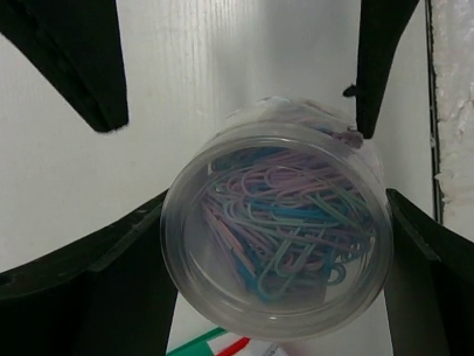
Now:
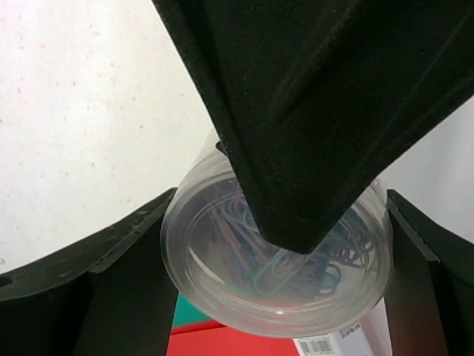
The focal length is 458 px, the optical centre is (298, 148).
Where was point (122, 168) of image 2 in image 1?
hidden
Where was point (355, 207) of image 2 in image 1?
moved
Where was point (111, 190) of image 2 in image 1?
hidden
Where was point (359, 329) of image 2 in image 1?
[279, 350]
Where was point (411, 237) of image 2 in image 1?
on the gripper
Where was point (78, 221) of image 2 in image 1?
out of view
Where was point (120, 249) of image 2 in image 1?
on the gripper
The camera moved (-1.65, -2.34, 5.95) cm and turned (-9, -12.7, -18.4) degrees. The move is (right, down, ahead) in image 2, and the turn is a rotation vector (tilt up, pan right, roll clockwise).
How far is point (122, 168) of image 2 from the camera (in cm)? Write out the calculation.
Same point in image 1: hidden, so can't triangulate
Estimated depth ≈ 35.5 cm
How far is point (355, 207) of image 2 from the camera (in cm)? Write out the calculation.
Same point in image 1: it moved, so can't triangulate
Estimated depth ≈ 10.7 cm
